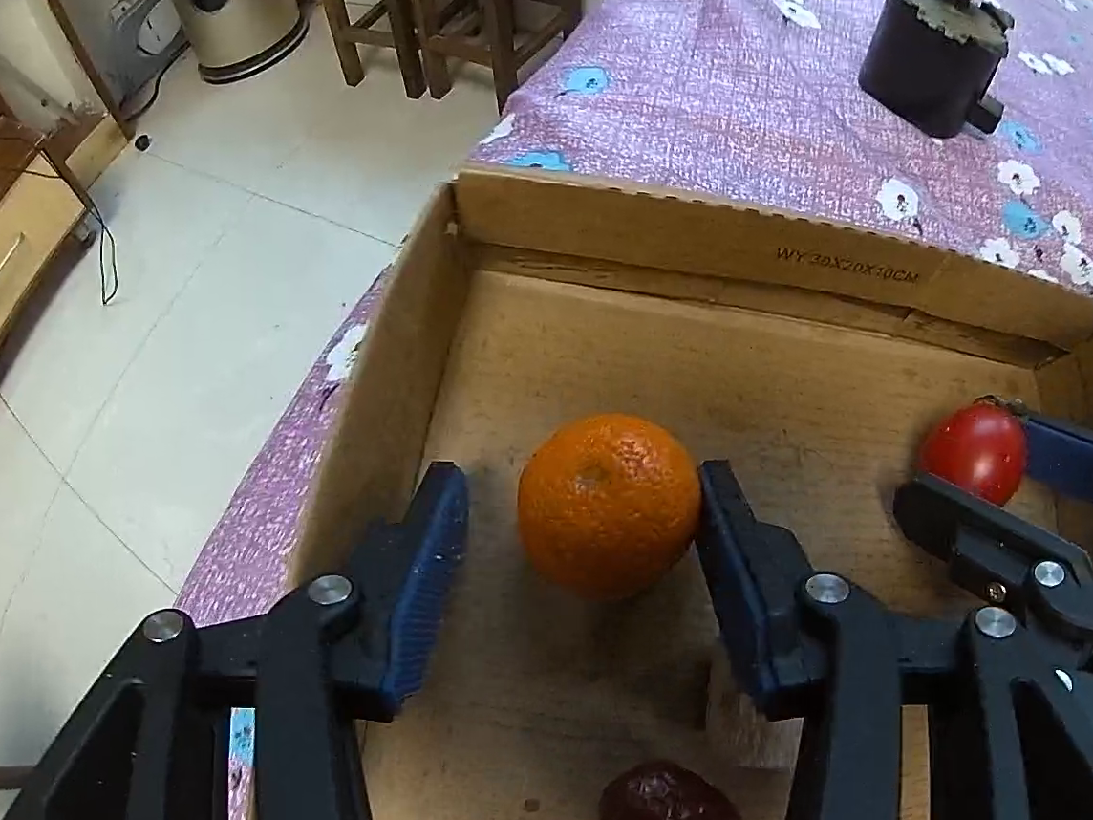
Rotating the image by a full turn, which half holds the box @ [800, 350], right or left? right
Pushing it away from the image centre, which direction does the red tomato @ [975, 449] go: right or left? right
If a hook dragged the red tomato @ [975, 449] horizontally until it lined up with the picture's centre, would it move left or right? left
